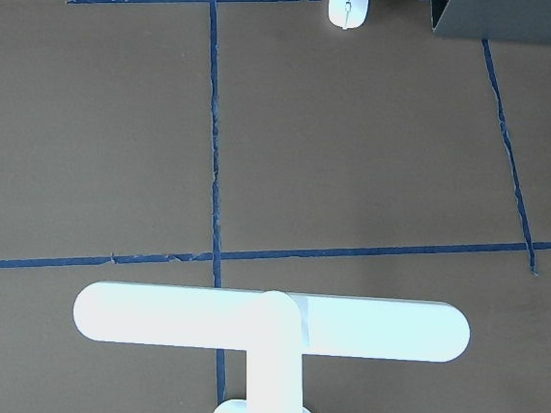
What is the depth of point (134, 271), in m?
0.82
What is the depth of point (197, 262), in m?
0.83
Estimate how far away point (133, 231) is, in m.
0.84
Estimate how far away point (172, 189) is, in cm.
87.1
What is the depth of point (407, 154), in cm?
90.7
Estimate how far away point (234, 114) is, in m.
0.92
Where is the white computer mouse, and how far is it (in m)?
(348, 7), 0.973 m
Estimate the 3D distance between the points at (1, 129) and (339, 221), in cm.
46.5
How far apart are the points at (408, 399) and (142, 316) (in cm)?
43.3
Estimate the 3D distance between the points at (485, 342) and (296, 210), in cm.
28.1
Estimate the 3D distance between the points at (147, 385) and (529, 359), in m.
0.46
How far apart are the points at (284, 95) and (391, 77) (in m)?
0.16
